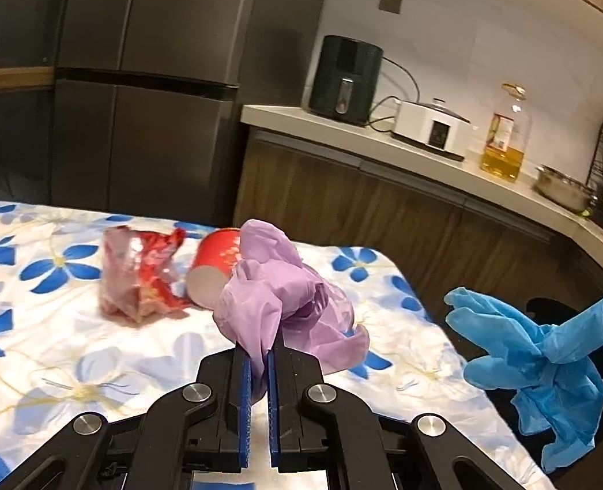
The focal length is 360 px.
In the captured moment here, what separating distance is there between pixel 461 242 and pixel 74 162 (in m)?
1.229

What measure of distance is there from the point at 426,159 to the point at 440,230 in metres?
0.192

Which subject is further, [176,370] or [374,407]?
[374,407]

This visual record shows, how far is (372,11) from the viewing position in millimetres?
1184

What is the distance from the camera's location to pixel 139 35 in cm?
76.5

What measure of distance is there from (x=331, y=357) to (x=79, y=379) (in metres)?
0.204

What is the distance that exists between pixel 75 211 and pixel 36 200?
3.127ft

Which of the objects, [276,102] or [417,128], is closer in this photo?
[417,128]

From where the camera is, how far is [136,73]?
0.810m

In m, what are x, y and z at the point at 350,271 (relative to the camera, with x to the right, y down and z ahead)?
(0.075, 0.040, 0.534)

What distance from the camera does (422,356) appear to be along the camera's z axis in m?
0.373

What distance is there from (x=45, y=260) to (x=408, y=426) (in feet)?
1.304

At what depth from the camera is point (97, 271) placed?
33.5 cm

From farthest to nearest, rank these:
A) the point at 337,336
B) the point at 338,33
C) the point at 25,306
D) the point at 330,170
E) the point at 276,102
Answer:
1. the point at 338,33
2. the point at 276,102
3. the point at 330,170
4. the point at 25,306
5. the point at 337,336

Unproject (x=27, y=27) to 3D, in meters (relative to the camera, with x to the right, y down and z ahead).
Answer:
(-0.922, -0.763, 0.756)

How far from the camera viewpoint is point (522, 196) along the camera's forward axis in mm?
777

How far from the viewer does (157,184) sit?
3.017 ft

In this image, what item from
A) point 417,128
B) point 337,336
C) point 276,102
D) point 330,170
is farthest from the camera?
point 276,102

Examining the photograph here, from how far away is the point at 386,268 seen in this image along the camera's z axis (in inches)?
21.52

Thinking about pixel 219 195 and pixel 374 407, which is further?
pixel 219 195

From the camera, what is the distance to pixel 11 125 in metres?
0.858

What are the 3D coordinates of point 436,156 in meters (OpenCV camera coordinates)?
(0.381, -0.243, 0.912)

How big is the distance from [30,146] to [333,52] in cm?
115.6
